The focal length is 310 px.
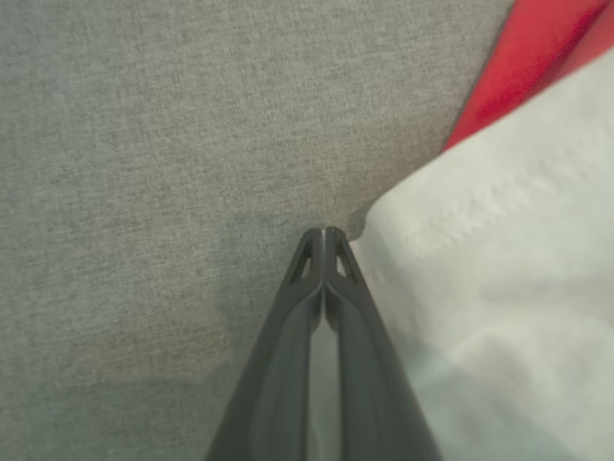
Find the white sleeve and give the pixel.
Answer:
(544,256)

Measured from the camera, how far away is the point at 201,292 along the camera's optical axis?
4.17 inches

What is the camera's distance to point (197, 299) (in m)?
0.106

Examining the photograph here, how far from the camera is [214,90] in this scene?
109 mm

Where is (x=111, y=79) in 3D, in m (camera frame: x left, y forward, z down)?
(0.069, 0.107, -0.053)

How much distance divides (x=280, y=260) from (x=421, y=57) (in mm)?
91

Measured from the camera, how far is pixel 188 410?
0.345ft

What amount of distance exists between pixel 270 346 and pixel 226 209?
0.186 ft

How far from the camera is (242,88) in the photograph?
4.30 inches

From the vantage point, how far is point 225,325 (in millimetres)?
106

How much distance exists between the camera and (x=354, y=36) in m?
0.112

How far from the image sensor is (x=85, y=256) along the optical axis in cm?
10.4

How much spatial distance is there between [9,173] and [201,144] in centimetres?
6.7

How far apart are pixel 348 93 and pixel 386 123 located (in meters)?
0.018

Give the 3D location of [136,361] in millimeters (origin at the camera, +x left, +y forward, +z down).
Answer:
(56, 104, 43)
